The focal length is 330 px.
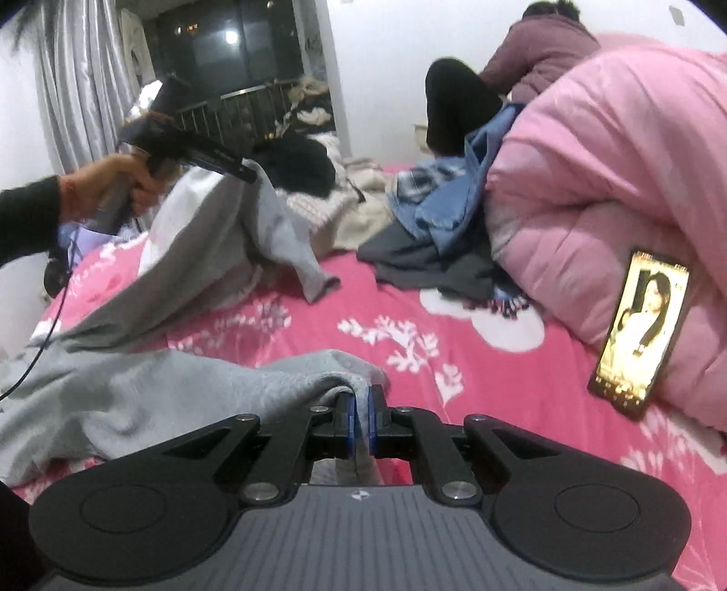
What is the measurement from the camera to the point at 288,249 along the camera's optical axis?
1.454ft

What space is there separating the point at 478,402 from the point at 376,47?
6.484 feet

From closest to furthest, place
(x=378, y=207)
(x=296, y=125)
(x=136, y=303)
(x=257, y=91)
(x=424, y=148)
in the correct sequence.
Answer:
1. (x=136, y=303)
2. (x=378, y=207)
3. (x=424, y=148)
4. (x=296, y=125)
5. (x=257, y=91)

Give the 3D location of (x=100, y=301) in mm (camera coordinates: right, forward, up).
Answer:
(-588, 604, 23)

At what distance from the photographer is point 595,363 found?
0.303 m

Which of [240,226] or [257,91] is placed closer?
[240,226]

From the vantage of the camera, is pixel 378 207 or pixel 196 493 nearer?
pixel 196 493

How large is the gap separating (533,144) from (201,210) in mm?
406

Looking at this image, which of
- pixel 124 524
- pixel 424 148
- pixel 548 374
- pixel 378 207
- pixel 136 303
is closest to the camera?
pixel 124 524

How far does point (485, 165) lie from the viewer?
37.4 centimetres

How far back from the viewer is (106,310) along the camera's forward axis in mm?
371

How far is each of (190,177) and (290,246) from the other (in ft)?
0.972

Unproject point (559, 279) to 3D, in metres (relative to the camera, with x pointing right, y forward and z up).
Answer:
(0.215, 0.326, 0.035)

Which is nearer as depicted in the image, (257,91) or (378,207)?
(378,207)

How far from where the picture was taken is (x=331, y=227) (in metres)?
0.561

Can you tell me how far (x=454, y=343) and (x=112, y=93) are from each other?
1.973m

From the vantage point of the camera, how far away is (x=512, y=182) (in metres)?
0.351

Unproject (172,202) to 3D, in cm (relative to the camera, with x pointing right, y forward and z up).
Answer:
(-36.0, 55.7, 20.8)

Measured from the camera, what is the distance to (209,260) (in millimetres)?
438

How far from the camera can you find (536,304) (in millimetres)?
390

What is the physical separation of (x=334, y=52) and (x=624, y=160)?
6.214ft

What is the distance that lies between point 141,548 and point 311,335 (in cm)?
37.5

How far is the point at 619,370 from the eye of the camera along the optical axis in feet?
0.857
